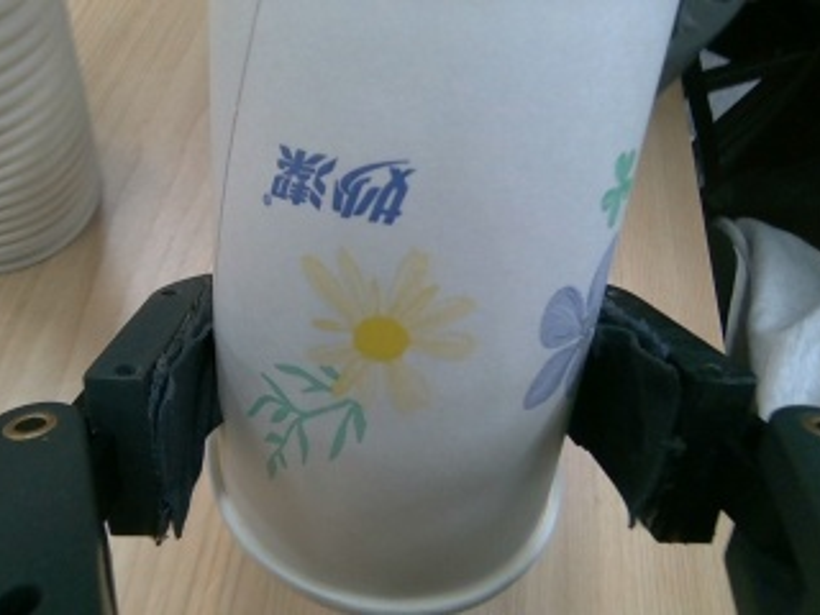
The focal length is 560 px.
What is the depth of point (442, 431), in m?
0.073
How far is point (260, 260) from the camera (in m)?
0.071
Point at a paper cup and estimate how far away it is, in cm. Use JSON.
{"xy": [403, 334], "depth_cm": 6.8}
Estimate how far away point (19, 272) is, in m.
0.182
